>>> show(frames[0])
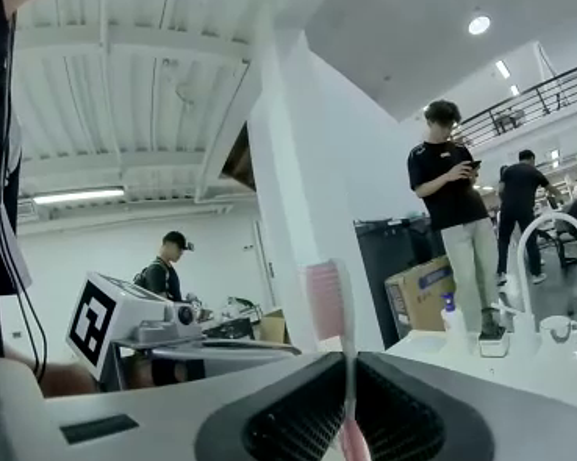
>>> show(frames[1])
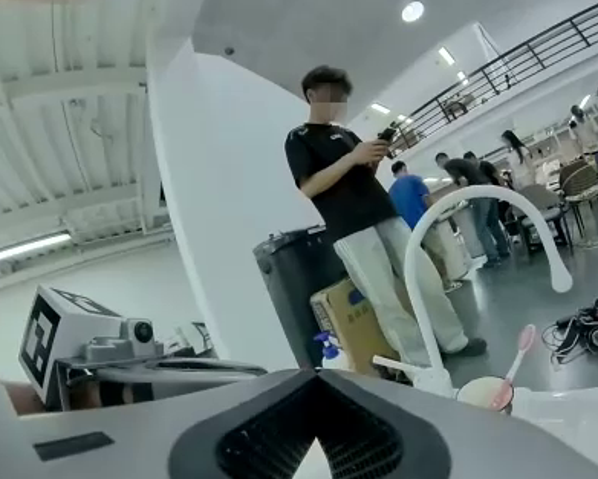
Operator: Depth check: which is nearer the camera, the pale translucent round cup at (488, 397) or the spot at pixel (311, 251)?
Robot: The pale translucent round cup at (488, 397) is closer.
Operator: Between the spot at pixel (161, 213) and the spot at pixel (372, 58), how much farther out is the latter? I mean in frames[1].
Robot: Roughly 1.74 metres farther from the camera.
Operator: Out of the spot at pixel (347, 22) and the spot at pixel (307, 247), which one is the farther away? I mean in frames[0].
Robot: Looks like the spot at pixel (347, 22).
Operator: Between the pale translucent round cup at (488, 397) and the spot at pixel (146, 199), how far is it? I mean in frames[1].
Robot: The distance is about 3.41 metres.
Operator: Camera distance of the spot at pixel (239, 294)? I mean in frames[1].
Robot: Estimated at 0.85 metres.
